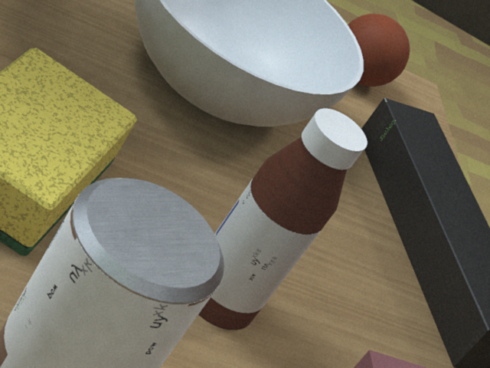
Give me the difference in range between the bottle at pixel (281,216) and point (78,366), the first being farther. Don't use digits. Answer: One hundred nineteen millimetres
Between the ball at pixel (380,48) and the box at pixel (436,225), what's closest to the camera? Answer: The box
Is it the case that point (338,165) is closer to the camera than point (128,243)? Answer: No
